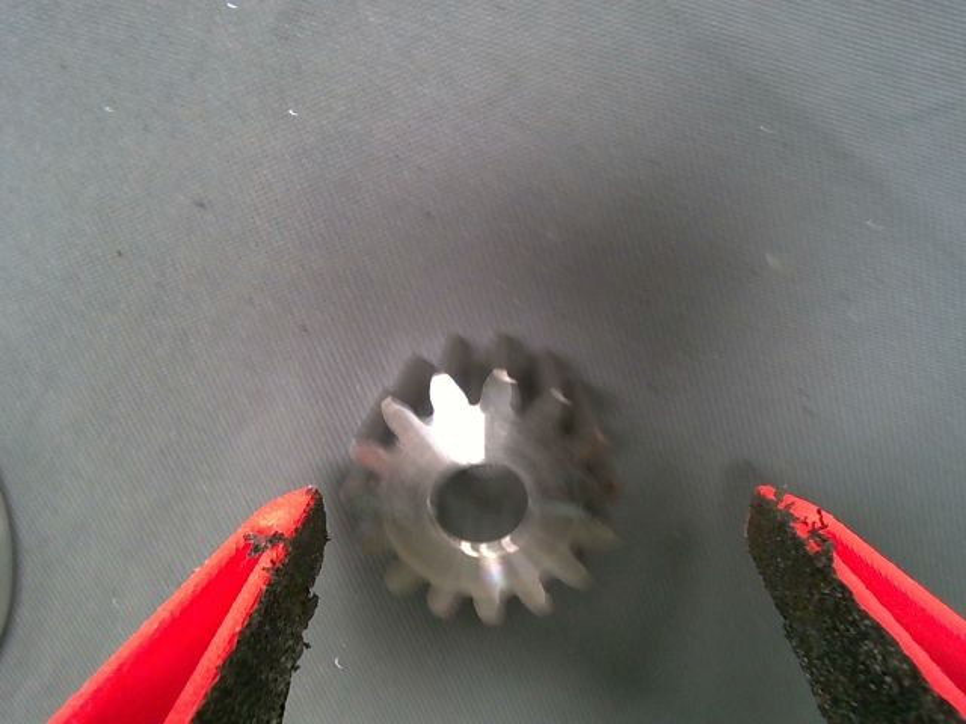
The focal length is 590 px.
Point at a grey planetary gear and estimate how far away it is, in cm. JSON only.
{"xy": [480, 483], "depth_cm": 9.9}
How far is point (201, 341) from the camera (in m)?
0.104
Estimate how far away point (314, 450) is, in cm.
10.9
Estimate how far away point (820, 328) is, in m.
0.101
